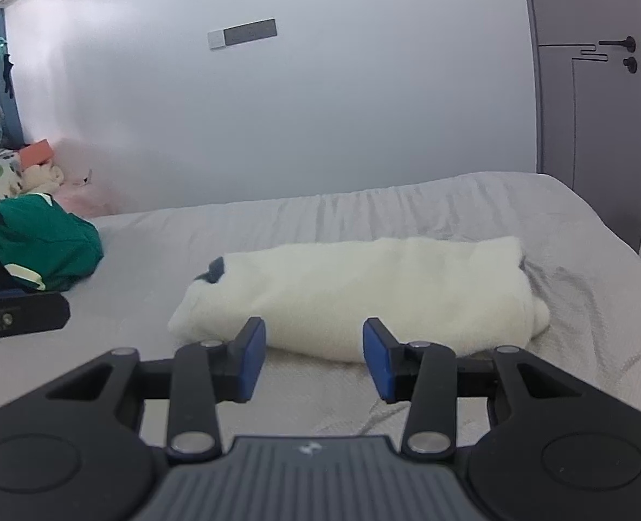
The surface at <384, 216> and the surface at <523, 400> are 82 cm apart.
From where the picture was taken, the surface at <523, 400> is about 7 cm away.
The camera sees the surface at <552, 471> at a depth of 5 cm.
